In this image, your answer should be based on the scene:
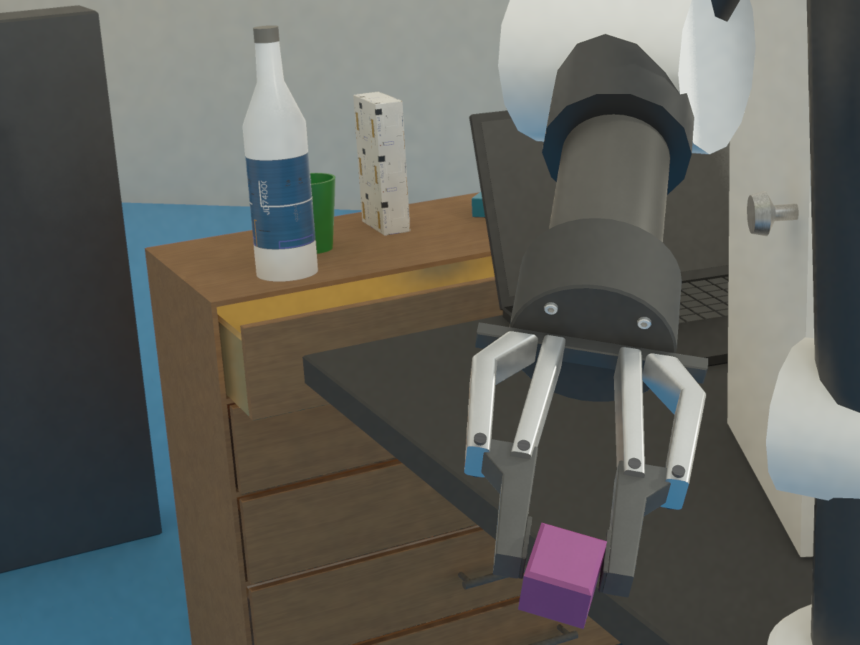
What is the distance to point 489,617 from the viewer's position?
2027 millimetres

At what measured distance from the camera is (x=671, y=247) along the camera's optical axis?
1.509 m

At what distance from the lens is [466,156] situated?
4.554 m

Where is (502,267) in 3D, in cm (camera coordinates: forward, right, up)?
(146.3, 7.1, 5.4)

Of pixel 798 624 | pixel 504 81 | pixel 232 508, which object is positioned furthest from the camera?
pixel 232 508

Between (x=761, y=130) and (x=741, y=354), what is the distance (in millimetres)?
186

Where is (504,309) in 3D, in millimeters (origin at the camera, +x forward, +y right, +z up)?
(1457, 72, 13)

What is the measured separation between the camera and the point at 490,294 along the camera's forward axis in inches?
71.08

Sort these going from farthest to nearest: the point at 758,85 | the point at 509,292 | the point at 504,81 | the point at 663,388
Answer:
the point at 509,292
the point at 758,85
the point at 504,81
the point at 663,388

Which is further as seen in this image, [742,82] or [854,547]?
[854,547]

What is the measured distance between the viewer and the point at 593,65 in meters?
0.630

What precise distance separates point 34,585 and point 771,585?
1.745 metres

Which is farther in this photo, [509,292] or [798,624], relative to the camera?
[509,292]

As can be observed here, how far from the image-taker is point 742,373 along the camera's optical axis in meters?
1.105

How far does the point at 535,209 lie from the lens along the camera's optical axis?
58.11 inches

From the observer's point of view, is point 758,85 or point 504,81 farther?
point 758,85

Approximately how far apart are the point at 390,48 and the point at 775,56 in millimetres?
3656

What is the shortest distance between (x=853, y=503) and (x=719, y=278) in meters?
0.783

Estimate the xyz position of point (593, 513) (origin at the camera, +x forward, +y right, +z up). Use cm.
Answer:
(104.1, 11.4, -13.3)

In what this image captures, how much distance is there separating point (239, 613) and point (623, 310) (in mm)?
1442

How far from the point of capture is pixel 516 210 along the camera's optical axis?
4.826ft

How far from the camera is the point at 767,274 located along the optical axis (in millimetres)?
1006

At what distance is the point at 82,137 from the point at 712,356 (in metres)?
1.344
